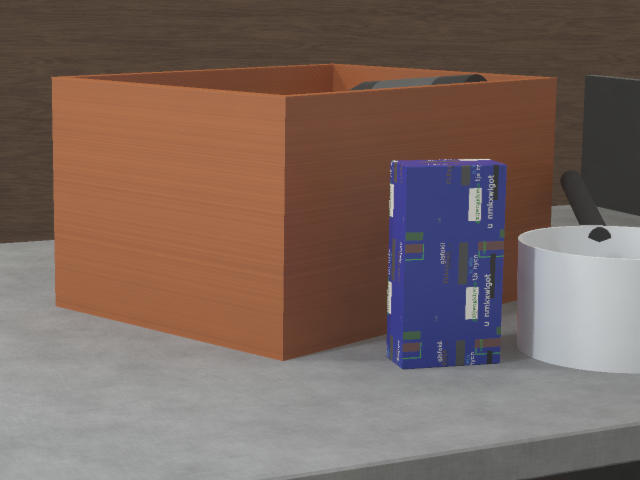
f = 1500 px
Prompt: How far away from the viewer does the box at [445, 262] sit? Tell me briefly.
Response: 122 cm, roughly.

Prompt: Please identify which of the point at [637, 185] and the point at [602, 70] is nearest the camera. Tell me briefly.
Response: Pretty sure it's the point at [637, 185].

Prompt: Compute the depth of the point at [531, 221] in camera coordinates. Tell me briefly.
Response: I'd estimate 150 cm.

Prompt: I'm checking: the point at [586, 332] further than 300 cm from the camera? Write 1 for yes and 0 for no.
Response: 0

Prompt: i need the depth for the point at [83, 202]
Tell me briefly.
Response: Approximately 140 cm.

